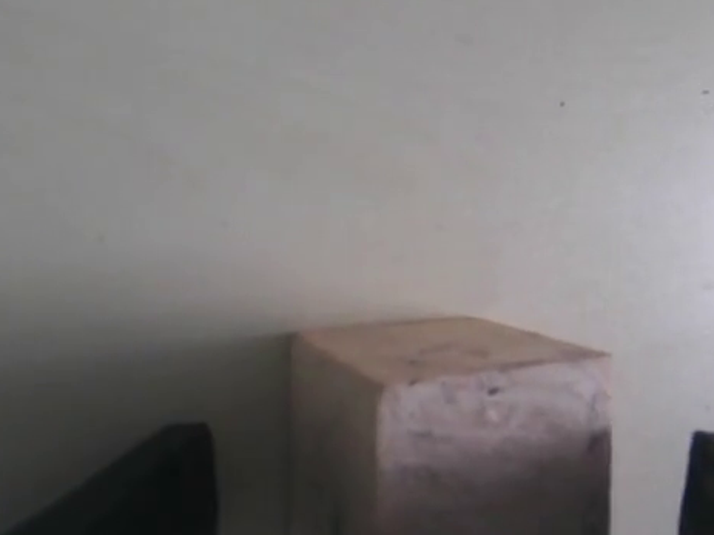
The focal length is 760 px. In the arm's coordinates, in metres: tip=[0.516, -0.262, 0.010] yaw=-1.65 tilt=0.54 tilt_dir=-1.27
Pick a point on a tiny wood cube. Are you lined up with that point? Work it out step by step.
Tiny wood cube: at (451, 438)
Where the gripper would land: (461, 483)
Gap right in the picture ≈ -0.008 m
Gap up in the picture ≈ 0.012 m
Picture right, in the arm's axes = (cos(yaw), sin(yaw)) = (cos(-1.65), sin(-1.65)) = (-0.079, -0.997)
Picture up, in the arm's axes = (-sin(yaw), cos(yaw)) = (0.997, -0.079)
Move = gap right × picture right + gap up × picture up = -0.008 × (-0.079, -0.997) + 0.012 × (0.997, -0.079) = (0.013, 0.007) m
Target = tip + move = (0.516, -0.262) + (0.013, 0.007) = (0.529, -0.255) m
Distance to move = √(0.013² + 0.007²) = 0.015 m
Lined up (within 0.02 m)? 0.015 < 0.02, so yes
